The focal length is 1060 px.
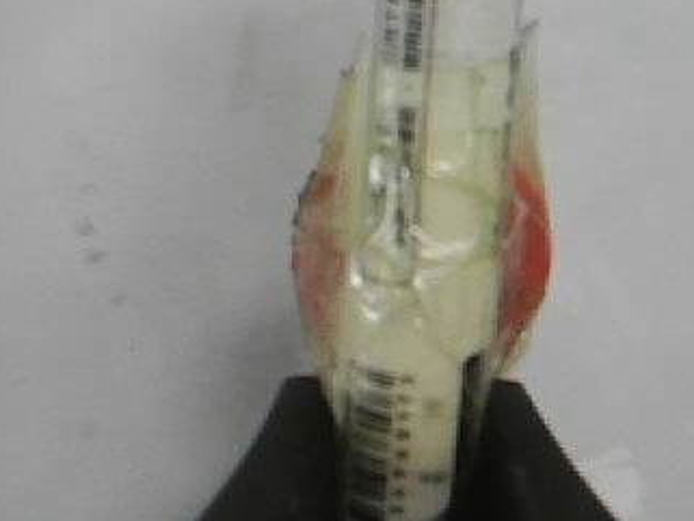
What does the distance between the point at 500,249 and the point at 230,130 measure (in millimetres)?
79

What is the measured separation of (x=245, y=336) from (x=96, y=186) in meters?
0.04

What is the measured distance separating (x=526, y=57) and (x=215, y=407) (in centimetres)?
9.9

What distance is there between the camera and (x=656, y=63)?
183 mm

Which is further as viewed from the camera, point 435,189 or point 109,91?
point 109,91

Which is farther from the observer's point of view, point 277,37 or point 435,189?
point 277,37

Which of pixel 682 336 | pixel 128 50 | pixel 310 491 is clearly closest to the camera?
pixel 310 491

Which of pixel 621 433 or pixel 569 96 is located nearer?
pixel 569 96

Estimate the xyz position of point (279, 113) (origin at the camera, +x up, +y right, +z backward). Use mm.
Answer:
(24, -11, -171)

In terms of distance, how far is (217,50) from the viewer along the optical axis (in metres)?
0.17

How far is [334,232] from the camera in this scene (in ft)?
0.34

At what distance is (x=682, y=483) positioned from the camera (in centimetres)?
21.3

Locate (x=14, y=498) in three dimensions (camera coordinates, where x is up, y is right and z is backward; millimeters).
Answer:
(-38, -53, -180)

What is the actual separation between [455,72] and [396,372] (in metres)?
0.03

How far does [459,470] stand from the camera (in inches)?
4.13

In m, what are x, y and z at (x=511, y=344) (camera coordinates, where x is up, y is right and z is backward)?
(-0.009, 0.017, -0.112)

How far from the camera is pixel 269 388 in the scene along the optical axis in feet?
0.60

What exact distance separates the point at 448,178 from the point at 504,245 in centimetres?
1.1

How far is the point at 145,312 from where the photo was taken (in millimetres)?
175

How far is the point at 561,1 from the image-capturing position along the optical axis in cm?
17.6

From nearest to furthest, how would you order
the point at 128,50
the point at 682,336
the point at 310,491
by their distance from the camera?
the point at 310,491, the point at 128,50, the point at 682,336

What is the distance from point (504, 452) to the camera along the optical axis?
0.10 m

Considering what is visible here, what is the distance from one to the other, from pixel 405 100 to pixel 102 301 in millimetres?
93
